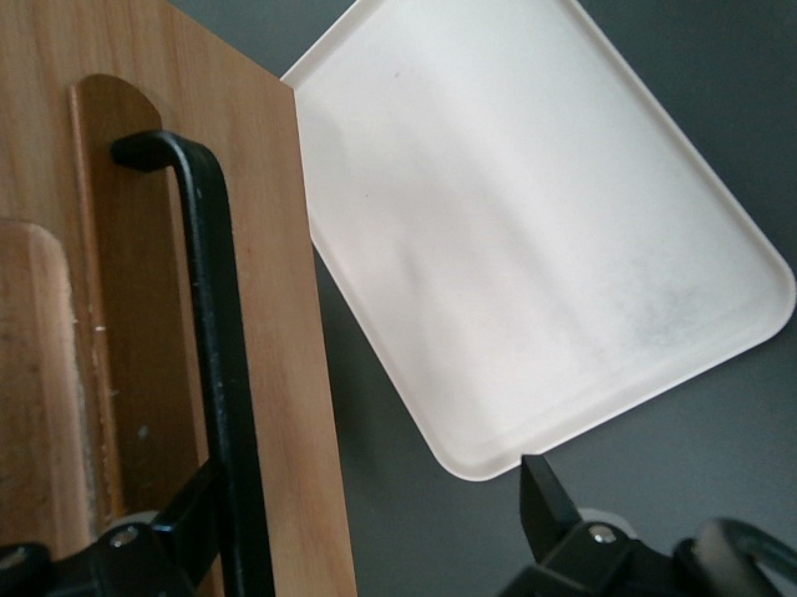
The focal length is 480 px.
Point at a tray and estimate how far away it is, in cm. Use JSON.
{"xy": [523, 236], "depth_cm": 35.8}
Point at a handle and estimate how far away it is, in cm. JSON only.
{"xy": [218, 361], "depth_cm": 13.1}
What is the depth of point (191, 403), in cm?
15.9
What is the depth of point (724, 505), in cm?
31.2
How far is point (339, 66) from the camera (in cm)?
41.5
